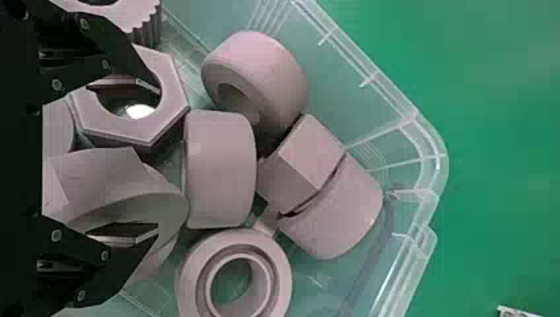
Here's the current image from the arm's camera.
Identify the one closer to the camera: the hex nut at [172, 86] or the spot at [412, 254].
The spot at [412, 254]

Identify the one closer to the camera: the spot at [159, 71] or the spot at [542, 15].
The spot at [159, 71]

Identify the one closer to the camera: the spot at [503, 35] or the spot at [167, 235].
The spot at [167, 235]

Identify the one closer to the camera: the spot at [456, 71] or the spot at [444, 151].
The spot at [444, 151]

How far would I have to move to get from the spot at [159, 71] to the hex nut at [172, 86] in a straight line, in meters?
0.016 m

